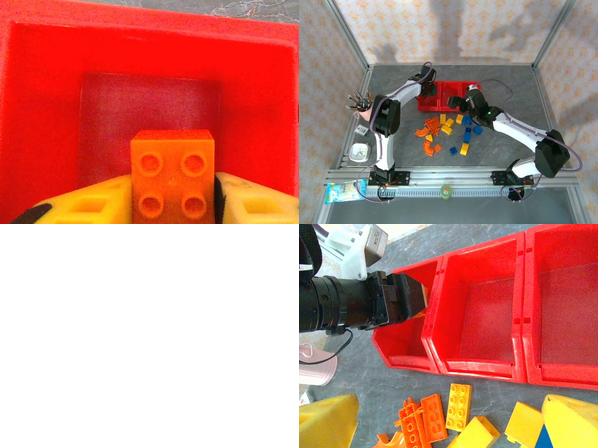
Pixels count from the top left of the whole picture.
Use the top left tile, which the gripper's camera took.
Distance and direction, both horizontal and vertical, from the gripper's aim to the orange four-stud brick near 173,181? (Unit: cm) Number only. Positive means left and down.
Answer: (0.0, -1.1)
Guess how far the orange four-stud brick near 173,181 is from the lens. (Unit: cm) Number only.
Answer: 8.1
